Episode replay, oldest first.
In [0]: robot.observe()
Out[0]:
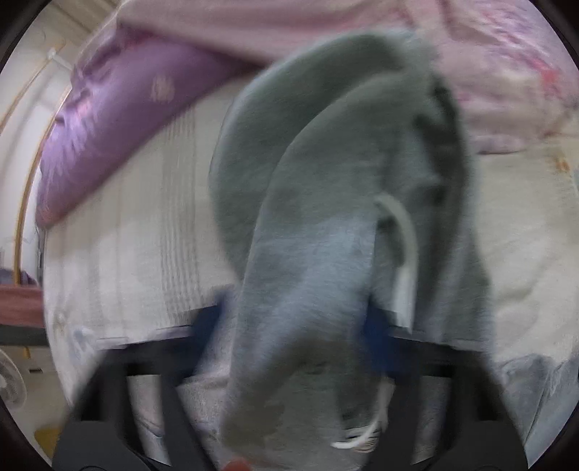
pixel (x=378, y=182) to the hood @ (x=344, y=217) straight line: 36 millimetres.
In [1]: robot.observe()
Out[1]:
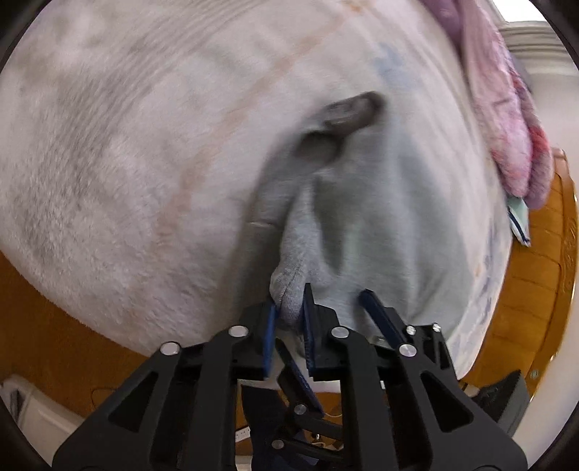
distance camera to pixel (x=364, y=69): 190 millimetres.
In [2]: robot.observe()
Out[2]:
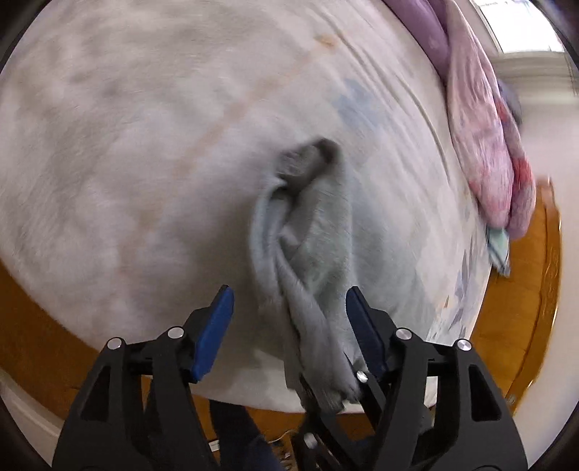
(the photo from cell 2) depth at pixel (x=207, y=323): 79 millimetres.
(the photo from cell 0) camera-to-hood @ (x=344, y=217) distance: 120 millimetres.
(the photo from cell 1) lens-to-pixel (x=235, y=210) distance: 149 millimetres.
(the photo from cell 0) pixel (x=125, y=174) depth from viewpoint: 285 millimetres.
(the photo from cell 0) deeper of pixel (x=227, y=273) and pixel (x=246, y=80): Pixel (x=246, y=80).
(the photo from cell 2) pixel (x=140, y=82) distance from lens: 127 millimetres.
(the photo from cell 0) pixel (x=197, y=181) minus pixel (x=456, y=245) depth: 103 millimetres.
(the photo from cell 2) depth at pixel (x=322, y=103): 236 millimetres.
